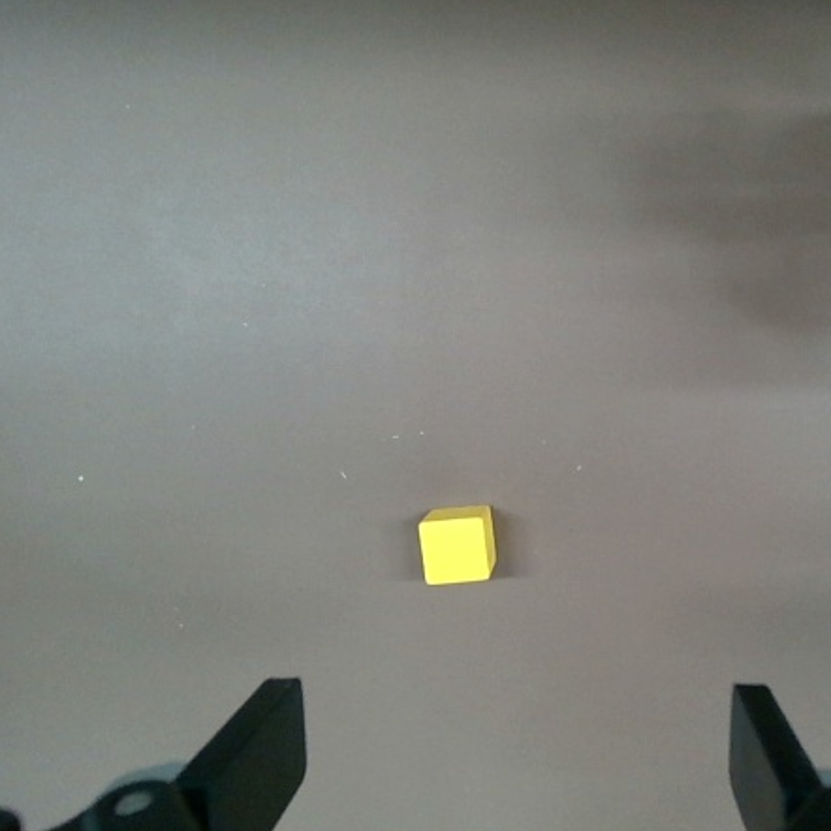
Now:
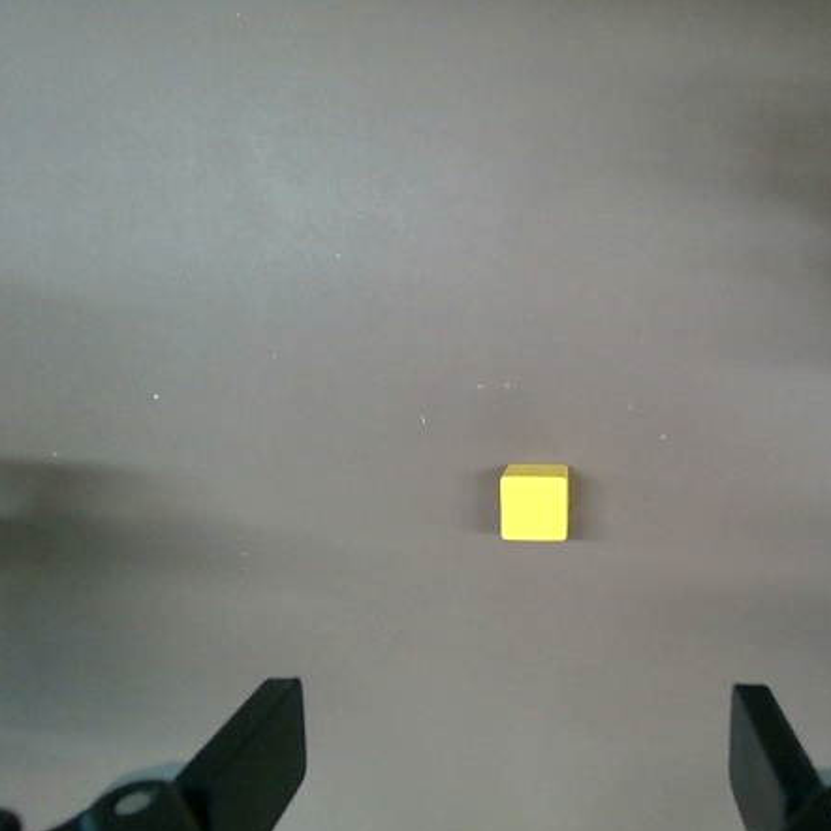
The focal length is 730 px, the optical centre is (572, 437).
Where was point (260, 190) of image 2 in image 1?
[164, 269]
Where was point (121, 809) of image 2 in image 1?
on the gripper
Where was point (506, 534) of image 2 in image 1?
[430, 579]
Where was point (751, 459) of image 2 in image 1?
[667, 481]
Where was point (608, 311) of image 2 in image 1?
[510, 351]
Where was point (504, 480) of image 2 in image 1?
[422, 525]
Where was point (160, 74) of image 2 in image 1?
[58, 168]
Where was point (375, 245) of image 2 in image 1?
[279, 310]
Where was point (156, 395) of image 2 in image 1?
[81, 476]
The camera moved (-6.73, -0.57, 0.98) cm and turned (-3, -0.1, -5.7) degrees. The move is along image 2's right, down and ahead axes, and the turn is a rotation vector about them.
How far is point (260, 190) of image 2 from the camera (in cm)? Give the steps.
In image 1: (164, 269)
Lens distortion: small
Corrected for the turn = (164, 269) rotated by (3, 0.1, 5.7) degrees = (180, 188)
Shift in x = 180 - 260 = -80 px
Pixels from centre = 180 - 572 = -392 px
Depth = (focal length * move right - pixels from centre * move ahead) / shift = (730 * (-6.73) - (-392) * 0.98) / (-80) = (-4912.9 - (-384.16)) / (-80) = -4528.74 / (-80) = 56.6 cm
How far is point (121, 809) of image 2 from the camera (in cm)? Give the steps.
In image 1: it moves with the camera, so can't triangulate
Depth: about 10.3 cm
